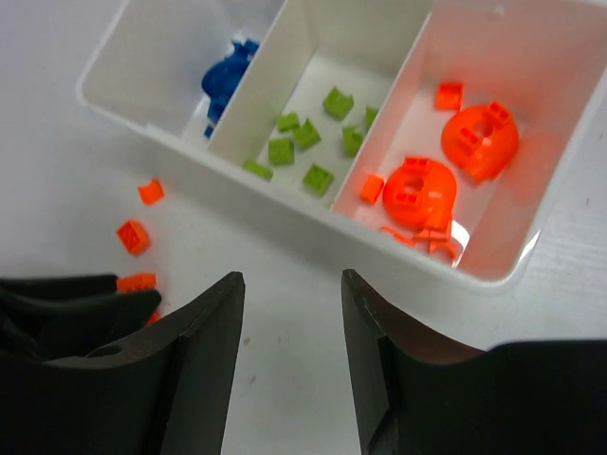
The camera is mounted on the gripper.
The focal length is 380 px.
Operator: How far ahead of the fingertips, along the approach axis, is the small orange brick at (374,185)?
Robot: The approach depth from the fingertips to the small orange brick at (374,185) is about 97 millimeters.
